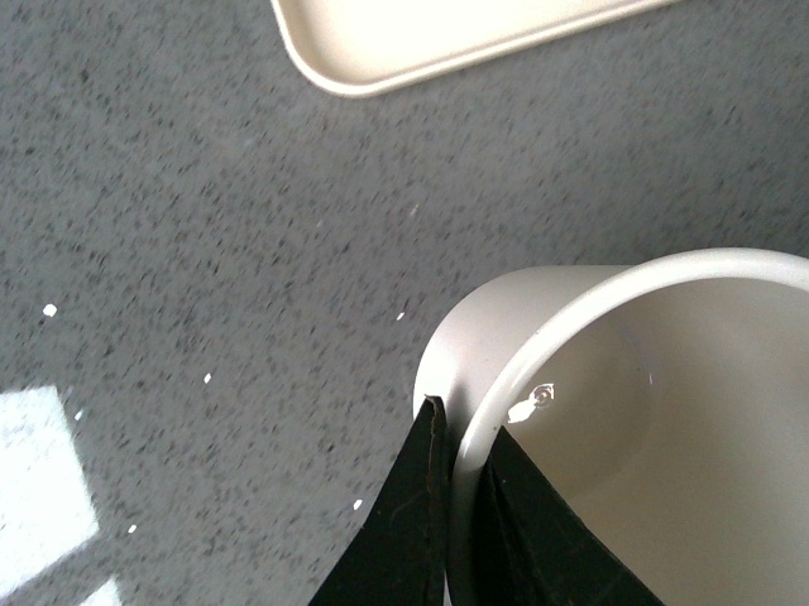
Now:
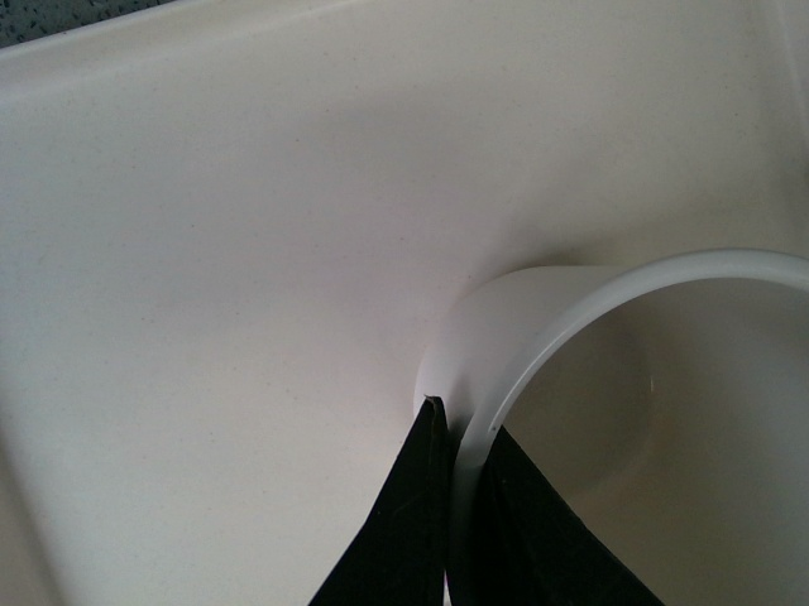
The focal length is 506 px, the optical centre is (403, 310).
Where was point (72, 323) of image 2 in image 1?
out of view
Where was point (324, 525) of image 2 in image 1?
out of view
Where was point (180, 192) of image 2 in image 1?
out of view
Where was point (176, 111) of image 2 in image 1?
out of view
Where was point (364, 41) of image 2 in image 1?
out of view
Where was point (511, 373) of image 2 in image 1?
moved
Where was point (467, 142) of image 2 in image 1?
out of view
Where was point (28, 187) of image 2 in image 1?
out of view
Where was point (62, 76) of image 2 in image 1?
out of view
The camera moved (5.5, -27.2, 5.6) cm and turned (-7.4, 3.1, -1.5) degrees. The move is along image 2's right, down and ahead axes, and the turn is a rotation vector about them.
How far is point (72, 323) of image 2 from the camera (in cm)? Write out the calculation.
Same point in image 1: out of view, so can't triangulate
Estimated depth ≈ 16.0 cm
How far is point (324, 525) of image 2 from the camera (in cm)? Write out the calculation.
Same point in image 1: out of view, so can't triangulate
Estimated depth ≈ 16.7 cm
